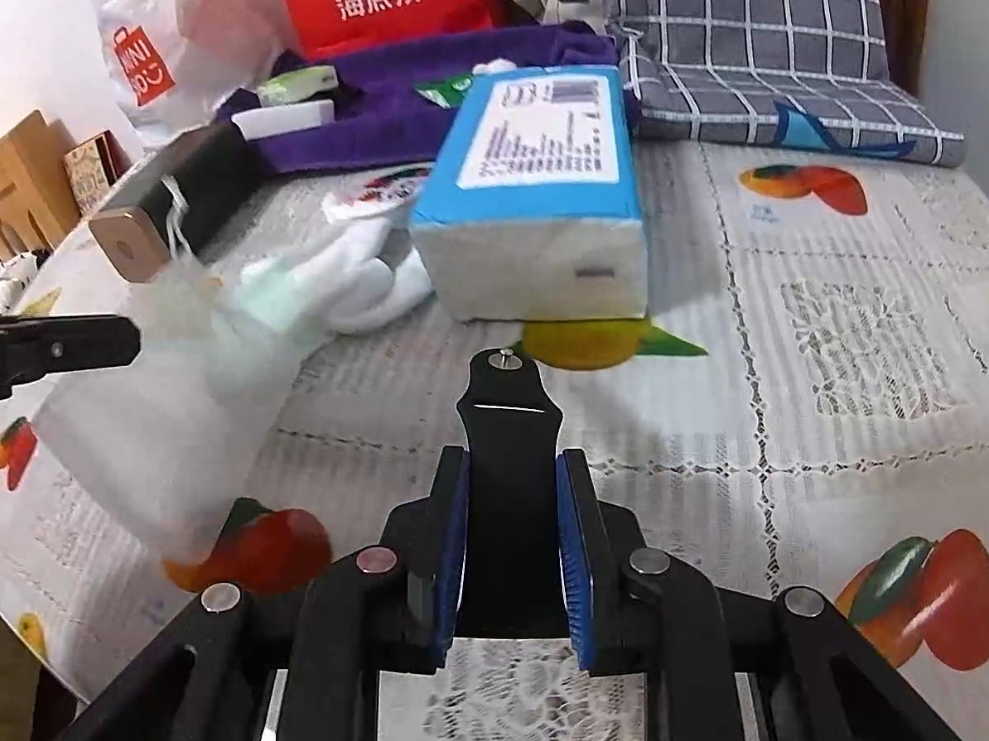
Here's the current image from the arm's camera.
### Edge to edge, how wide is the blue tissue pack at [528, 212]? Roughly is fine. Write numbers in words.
eighty-five millimetres

